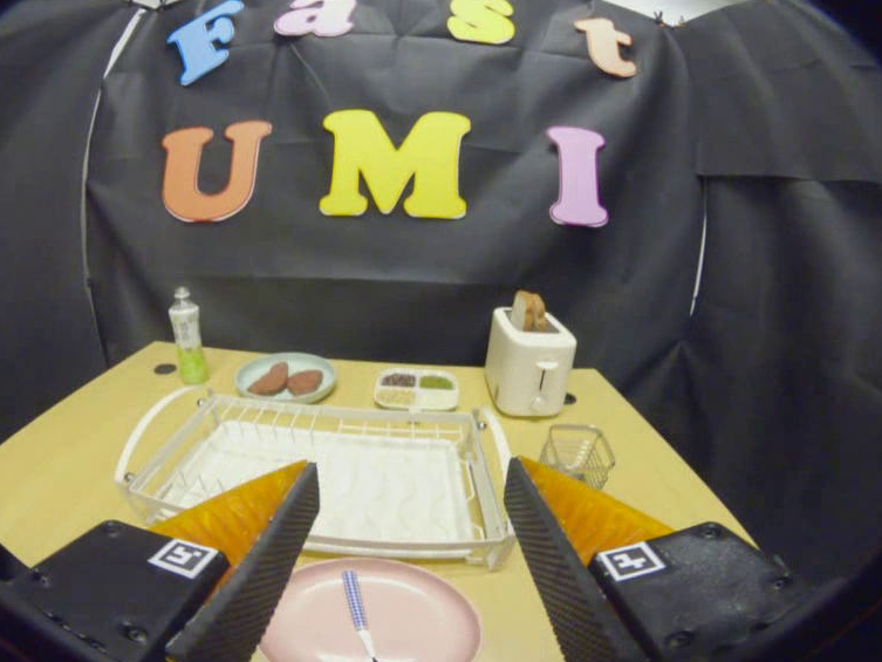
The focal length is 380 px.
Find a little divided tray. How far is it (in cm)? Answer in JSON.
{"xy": [417, 389], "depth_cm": 70.1}
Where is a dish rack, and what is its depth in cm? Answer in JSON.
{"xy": [378, 480], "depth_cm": 44.3}
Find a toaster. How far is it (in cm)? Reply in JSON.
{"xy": [528, 362], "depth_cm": 60.5}
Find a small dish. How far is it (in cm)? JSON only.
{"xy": [286, 377], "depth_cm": 69.5}
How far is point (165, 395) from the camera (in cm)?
58.4
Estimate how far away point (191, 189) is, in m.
0.762
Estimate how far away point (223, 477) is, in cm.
40.6
